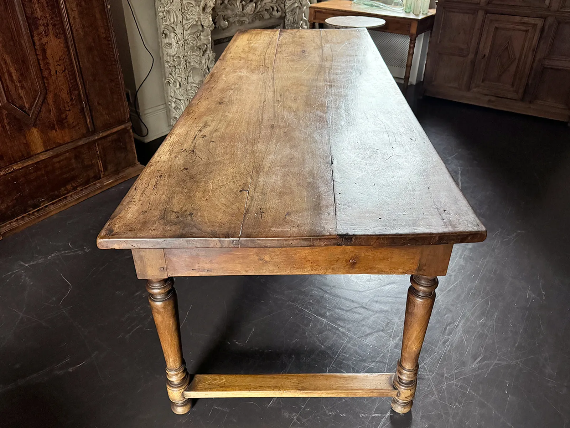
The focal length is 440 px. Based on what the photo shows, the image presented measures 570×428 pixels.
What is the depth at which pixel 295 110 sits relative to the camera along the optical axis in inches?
63.0

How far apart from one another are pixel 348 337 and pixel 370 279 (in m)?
0.38

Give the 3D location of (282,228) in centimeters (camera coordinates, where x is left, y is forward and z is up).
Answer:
(1, 99, -3)

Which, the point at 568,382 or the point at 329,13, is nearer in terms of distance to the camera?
the point at 568,382

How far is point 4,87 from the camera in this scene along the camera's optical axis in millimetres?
2033

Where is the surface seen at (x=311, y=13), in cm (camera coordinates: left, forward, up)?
(-24, 407, 184)

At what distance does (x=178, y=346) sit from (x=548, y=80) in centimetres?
358

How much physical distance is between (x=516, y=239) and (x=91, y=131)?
7.69 feet

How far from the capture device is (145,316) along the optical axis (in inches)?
70.6

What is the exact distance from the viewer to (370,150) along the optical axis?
1323 mm

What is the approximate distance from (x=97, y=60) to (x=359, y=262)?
1.99m

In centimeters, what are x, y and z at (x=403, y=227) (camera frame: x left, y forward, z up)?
(-27, 100, -3)

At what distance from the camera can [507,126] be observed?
357 centimetres

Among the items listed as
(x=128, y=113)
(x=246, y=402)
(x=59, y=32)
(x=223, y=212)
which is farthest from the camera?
(x=128, y=113)

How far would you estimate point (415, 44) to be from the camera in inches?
167

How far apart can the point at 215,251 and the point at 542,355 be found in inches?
52.1

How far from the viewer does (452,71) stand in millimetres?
3881

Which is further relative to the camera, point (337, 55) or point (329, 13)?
point (329, 13)

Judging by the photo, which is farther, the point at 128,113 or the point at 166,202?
the point at 128,113

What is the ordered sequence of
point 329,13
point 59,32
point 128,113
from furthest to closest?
point 329,13
point 128,113
point 59,32

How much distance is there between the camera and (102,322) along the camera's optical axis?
69.3 inches

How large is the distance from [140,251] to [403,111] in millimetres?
1015

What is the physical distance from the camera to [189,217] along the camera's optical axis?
1.03m
